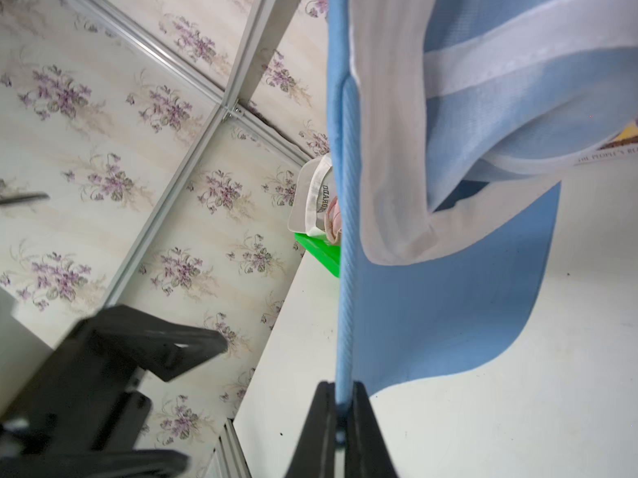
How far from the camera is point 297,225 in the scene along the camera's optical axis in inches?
27.75

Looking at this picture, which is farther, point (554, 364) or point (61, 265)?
point (61, 265)

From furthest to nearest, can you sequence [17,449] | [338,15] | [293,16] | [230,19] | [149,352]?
[230,19] > [293,16] > [149,352] > [17,449] > [338,15]

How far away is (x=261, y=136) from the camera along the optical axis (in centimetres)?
84.5

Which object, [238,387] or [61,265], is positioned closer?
[61,265]

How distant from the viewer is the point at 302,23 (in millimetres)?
515

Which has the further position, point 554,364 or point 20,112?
point 20,112

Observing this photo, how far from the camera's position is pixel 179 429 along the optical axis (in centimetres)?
73.9

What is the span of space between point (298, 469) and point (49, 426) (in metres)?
0.17

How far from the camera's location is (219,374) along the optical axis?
789 mm

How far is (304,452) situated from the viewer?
6.7cm

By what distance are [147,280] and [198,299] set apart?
130 millimetres

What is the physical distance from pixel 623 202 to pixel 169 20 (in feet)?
2.83

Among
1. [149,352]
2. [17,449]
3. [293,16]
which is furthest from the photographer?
[293,16]

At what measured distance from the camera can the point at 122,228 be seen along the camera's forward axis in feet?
2.30

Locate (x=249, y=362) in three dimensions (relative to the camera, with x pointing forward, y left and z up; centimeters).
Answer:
(82.5, 20.2, -34.1)

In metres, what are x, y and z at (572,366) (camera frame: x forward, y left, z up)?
(0.228, -0.224, -0.105)

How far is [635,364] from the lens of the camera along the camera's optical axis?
19.9cm

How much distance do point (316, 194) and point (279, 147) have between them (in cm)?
25.0

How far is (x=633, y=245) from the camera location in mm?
228

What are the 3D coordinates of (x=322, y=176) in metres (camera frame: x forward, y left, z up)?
(0.697, -0.012, 0.147)

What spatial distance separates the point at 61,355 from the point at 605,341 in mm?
402

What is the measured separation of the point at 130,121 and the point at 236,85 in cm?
28.2
